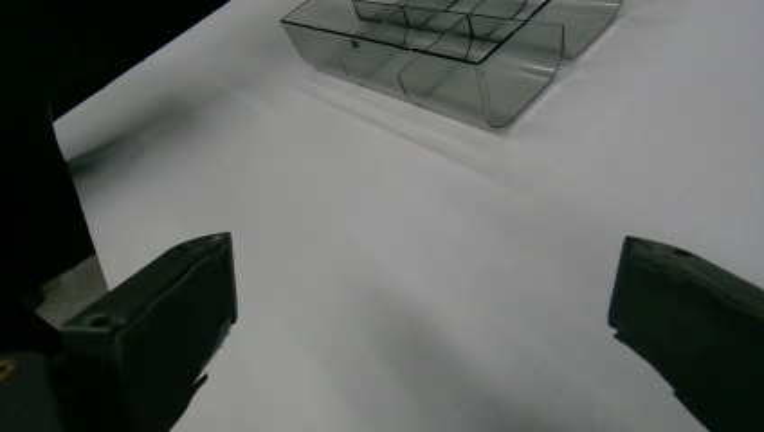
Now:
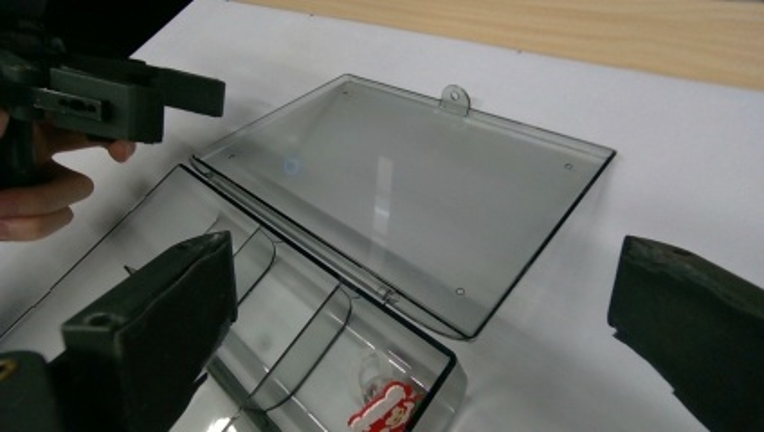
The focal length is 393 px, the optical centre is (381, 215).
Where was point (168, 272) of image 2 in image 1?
on the gripper
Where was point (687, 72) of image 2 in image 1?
out of view
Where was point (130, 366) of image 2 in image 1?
on the gripper
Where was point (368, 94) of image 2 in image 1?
out of view
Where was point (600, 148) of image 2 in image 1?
out of view
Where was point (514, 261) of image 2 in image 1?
out of view
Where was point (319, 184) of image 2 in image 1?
out of view
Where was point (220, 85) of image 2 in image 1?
out of view
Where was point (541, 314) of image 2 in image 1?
out of view
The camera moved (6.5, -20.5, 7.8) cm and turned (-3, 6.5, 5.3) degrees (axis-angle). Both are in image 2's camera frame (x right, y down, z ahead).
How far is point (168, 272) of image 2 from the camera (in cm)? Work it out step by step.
Match in image 1: it moves with the camera, so can't triangulate
Estimated depth ≈ 6.8 cm
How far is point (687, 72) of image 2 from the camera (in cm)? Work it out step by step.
Match in image 1: out of view, so can't triangulate
Estimated depth ≈ 22.3 cm
